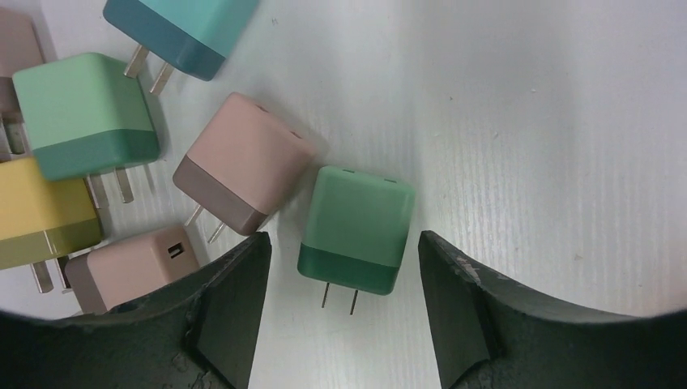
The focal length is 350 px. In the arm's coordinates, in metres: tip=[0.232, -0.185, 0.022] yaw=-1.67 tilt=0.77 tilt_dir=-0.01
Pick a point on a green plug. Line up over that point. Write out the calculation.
Green plug: pixel (361, 208)
Spot straight below the gripper: (344, 239)
Gap right in the picture: about 0.008 m
Gap up in the picture: about 0.016 m
Picture right, in the arm's axes = (cos(yaw), sin(yaw)) = (cos(-1.67), sin(-1.67)) = (-0.099, -0.995)
Picture up, in the arm's axes = (-sin(yaw), cos(yaw)) = (0.995, -0.099)
Move = gap right * picture right + gap up * picture up = 0.008 * (-0.099, -0.995) + 0.016 * (0.995, -0.099) = (0.015, -0.010) m
New position = tip + move = (0.232, -0.185) + (0.015, -0.010) = (0.247, -0.195) m
Length of the move = sqrt(0.015^2 + (-0.010)^2) = 0.018 m
Lined up to begin with (within 0.02 m)? 0.018 < 0.02, so yes
